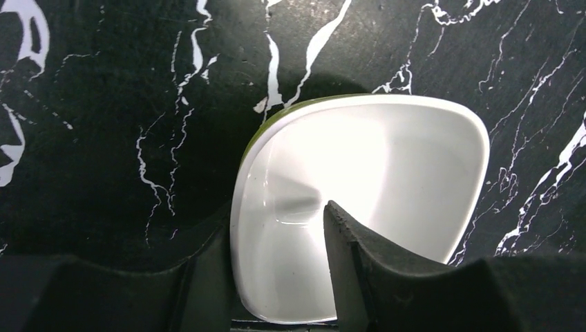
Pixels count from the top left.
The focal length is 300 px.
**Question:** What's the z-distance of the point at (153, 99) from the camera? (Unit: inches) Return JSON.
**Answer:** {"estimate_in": 4.7}

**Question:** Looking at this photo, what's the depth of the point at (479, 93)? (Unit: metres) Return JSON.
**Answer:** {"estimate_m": 0.159}

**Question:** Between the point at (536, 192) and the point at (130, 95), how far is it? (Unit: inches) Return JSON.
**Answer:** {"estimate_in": 10.3}

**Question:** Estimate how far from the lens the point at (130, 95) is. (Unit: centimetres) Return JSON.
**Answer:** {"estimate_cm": 11.7}

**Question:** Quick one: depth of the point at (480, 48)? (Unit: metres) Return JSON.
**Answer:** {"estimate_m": 0.147}

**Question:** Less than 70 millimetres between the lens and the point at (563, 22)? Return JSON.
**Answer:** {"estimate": false}

